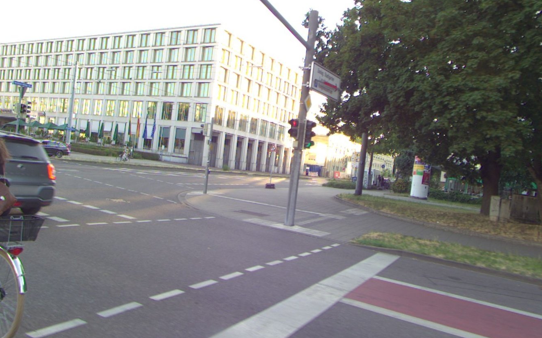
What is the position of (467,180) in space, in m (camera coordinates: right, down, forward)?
(9.65, 0.52, 20.24)

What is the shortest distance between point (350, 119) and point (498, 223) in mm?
7438

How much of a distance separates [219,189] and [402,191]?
80.0ft

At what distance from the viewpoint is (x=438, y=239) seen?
511 inches

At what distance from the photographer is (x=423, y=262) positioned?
9427 mm

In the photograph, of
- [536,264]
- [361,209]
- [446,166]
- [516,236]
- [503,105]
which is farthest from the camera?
[361,209]

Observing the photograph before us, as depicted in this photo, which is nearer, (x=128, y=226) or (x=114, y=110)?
(x=128, y=226)

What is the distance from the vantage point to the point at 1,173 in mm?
2932

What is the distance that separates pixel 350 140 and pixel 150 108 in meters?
61.8

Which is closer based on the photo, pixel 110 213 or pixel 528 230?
pixel 110 213

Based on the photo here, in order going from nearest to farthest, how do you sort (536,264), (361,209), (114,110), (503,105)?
(536,264) < (503,105) < (361,209) < (114,110)

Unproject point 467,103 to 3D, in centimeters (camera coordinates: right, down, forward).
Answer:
(571, -184, 1203)

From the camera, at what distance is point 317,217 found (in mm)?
15034

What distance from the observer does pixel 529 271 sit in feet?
30.0

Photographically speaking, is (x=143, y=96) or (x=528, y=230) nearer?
(x=528, y=230)

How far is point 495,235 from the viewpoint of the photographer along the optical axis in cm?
1428

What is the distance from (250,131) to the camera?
76.9m

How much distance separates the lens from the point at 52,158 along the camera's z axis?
23.7ft

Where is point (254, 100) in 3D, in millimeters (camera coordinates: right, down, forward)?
(-3357, -12836, 77991)

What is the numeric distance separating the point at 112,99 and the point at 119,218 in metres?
74.7

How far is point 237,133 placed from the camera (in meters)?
73.1

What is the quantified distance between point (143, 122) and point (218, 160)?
16.6 m

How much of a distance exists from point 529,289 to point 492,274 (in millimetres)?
1050
